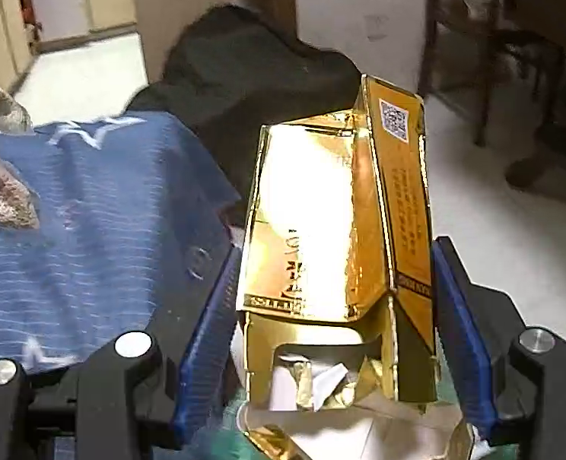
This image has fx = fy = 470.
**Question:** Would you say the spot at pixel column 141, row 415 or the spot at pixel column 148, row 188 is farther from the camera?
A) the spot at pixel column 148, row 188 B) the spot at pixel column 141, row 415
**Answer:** A

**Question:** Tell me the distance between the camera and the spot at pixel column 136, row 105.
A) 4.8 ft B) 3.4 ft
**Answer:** A

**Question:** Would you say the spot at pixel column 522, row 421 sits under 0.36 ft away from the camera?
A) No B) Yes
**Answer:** B

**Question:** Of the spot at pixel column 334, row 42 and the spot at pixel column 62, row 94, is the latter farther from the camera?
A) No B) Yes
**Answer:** B

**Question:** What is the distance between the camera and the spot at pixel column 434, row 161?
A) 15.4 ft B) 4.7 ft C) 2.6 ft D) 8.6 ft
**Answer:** B

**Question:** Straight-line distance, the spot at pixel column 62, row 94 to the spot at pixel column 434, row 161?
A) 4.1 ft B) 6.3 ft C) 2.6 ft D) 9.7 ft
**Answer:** B

